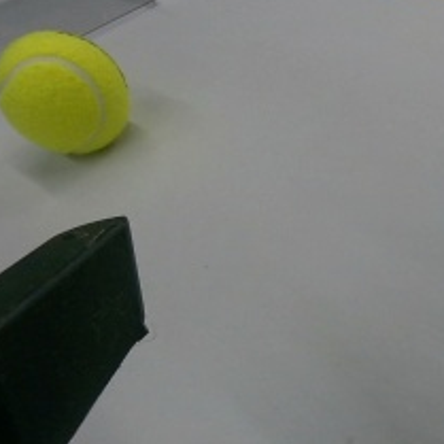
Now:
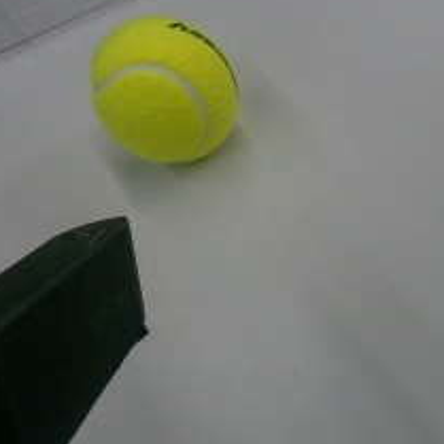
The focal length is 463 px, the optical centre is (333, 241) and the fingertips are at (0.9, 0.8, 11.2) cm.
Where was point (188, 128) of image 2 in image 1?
[85, 106]
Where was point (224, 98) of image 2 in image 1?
[113, 82]
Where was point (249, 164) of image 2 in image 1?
[150, 154]
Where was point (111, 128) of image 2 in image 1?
[16, 120]
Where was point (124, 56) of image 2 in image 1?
[20, 54]
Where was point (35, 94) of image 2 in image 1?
out of view
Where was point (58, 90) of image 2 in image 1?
out of view
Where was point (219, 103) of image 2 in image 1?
[110, 85]
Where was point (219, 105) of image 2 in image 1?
[110, 87]
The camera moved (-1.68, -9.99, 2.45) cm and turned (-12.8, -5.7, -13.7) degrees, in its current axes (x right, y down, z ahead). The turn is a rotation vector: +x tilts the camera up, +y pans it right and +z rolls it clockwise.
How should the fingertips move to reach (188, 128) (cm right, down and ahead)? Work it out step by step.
In image 1: (85, 106)
Lens distortion: small
Corrected for the turn = (85, 106) rotated by (12.8, 5.7, 13.7) degrees = (171, -61)
Parallax in y = -61 - 128 = -189 px
Pixels from centre = -61 - 241 = -302 px
Depth = (focal length * move down - pixels from centre * move ahead) / parallax = (463 * (-9.99) - (-302) * 2.45) / (-189) = (-4625.37 - (-739.9)) / (-189) = -3885.47 / (-189) = 20.6 cm
Right of the camera = (x - centre x) * depth / focal length = (188 - 333) * 20.6 / 463 = -6.5 cm
Down from the camera = (y - centre y) * depth / focal length = (128 - 241) * 20.6 / 463 = -5.0 cm
Offset = (right, down, depth) - fingertips = (-6.5, -5.0, 20.6) - (0.9, 0.8, 11.2) = (-7.4, -5.8, 9.4) cm
Would closing now pinch that exact spot? no
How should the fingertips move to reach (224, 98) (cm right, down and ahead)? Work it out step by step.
In image 1: (113, 82)
Lens distortion: small
Corrected for the turn = (113, 82) rotated by (12.8, 5.7, 13.7) degrees = (204, -84)
Parallax in y = -84 - 98 = -182 px
Pixels from centre = -84 - 241 = -325 px
Depth = (focal length * move down - pixels from centre * move ahead) / parallax = (463 * (-9.99) - (-325) * 2.45) / (-182) = (-4625.37 - (-796.25)) / (-182) = -3829.12 / (-182) = 21.0 cm
Right of the camera = (x - centre x) * depth / focal length = (224 - 333) * 21.0 / 463 = -4.9 cm
Down from the camera = (y - centre y) * depth / focal length = (98 - 241) * 21.0 / 463 = -6.5 cm
Offset = (right, down, depth) - fingertips = (-4.9, -6.5, 21.0) - (0.9, 0.8, 11.2) = (-5.8, -7.3, 9.8) cm
Would closing now pinch that exact spot? no
